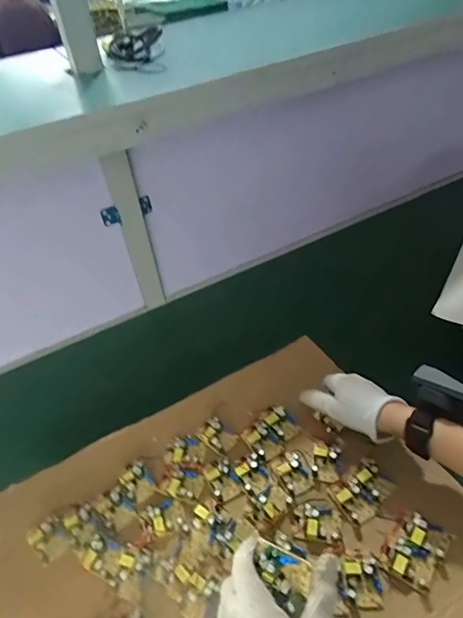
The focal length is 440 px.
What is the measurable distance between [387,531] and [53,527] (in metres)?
0.373

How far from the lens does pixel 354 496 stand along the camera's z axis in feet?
1.641

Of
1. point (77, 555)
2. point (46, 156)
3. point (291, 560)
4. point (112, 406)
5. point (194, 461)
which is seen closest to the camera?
point (291, 560)

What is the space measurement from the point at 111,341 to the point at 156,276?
0.524ft

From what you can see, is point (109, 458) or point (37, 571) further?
point (109, 458)

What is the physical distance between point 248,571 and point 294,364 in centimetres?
33.4

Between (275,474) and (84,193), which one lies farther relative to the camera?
(84,193)

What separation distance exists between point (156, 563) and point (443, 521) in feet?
1.108

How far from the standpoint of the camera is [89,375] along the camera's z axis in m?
0.857

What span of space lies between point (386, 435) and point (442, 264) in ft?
2.029

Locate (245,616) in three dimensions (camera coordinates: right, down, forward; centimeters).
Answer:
(1.0, 23.5, 33.9)

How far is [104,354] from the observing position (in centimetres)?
88.7

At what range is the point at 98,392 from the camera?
864 mm

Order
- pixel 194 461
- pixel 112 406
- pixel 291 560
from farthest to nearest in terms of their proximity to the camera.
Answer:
pixel 112 406 → pixel 194 461 → pixel 291 560

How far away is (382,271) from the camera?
107.5 centimetres

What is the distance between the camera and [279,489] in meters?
0.524

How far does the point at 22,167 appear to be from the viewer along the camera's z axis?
2.468ft

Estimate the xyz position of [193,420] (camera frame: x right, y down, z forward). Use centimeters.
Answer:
(-5.1, 15.1, 60.3)

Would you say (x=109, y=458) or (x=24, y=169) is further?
(x=24, y=169)

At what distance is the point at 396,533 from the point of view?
1.551 ft

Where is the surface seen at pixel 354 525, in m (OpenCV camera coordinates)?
(0.134, 0.236, 0.485)

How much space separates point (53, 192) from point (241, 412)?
0.509 metres

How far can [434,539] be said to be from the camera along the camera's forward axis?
0.468m
